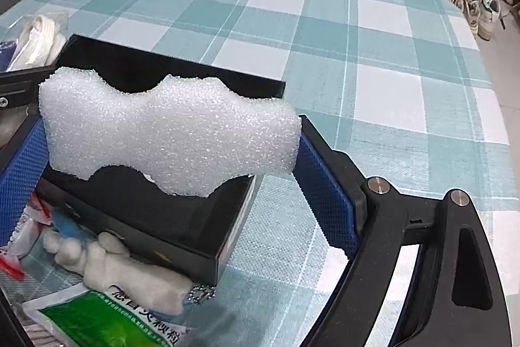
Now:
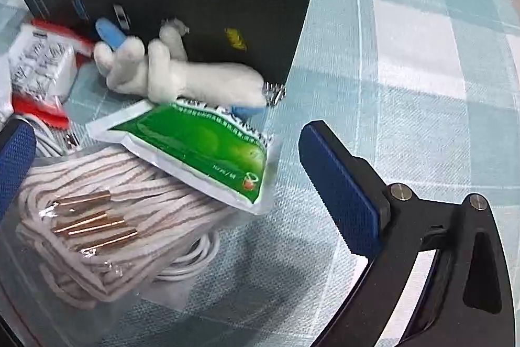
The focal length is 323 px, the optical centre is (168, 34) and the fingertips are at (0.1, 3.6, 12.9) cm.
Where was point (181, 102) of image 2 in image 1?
[110, 294]
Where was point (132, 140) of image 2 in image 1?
[53, 326]
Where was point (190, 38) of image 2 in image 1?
[128, 242]
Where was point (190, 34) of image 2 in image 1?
[127, 241]
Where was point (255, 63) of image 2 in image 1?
[185, 271]
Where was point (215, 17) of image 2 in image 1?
[145, 242]
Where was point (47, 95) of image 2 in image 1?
[8, 252]
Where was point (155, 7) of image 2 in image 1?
[98, 218]
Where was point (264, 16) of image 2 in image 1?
[185, 256]
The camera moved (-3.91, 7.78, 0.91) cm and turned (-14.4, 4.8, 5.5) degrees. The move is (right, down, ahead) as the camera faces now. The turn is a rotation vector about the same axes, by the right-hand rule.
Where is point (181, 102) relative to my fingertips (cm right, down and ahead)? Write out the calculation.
In image 1: (110, 294)
Lens distortion: too large to triangulate
Depth by eye ≈ 15.5 cm
Right of the camera = (x − centre x) × depth ÷ focal length = (181 − 168) × 15.5 ÷ 323 = 0.6 cm
Down from the camera = (y − centre y) × depth ÷ focal length = (102 − 34) × 15.5 ÷ 323 = 3.3 cm
From the fingertips = (right, down, depth) − fingertips = (0.6, 3.3, 15.5) − (0.1, 3.6, 12.9) = (0.5, -0.3, 2.6) cm
Between the fingers? no
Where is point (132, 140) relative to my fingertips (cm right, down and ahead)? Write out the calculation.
In image 1: (53, 326)
Lens distortion: too large to triangulate
Depth by eye ≈ 11.9 cm
Right of the camera ≈ -1.4 cm
Down from the camera ≈ 4.1 cm
From the fingertips = (right, down, depth) − fingertips = (-1.4, 4.1, 11.9) − (0.1, 3.6, 12.9) = (-1.5, 0.5, -1.0) cm
Between the fingers? yes
